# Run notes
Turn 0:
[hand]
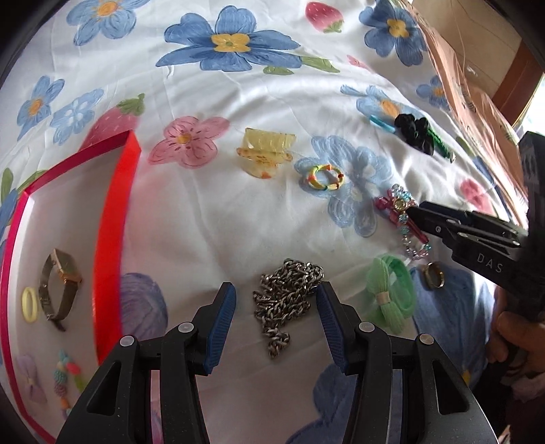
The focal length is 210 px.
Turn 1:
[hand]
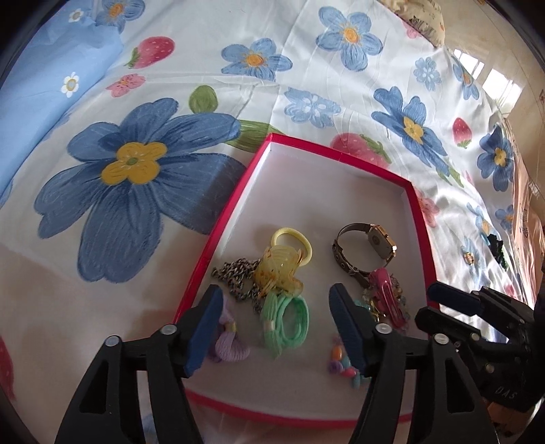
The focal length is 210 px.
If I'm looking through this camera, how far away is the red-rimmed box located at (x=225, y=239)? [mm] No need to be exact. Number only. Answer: 181
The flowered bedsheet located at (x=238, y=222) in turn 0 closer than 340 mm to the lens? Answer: yes
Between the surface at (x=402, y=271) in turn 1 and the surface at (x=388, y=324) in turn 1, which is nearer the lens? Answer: surface at (x=388, y=324) in turn 1
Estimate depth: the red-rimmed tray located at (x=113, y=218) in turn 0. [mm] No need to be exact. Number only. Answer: 113
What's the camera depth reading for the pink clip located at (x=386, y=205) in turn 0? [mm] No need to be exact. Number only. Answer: 161
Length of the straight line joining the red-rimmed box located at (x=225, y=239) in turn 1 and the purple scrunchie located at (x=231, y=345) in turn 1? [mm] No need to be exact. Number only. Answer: 90
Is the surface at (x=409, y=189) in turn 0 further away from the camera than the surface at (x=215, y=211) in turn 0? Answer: yes
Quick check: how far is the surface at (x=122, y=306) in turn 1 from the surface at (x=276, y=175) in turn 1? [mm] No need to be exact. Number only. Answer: 208
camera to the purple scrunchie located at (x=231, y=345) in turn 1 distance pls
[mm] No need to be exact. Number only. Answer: 127
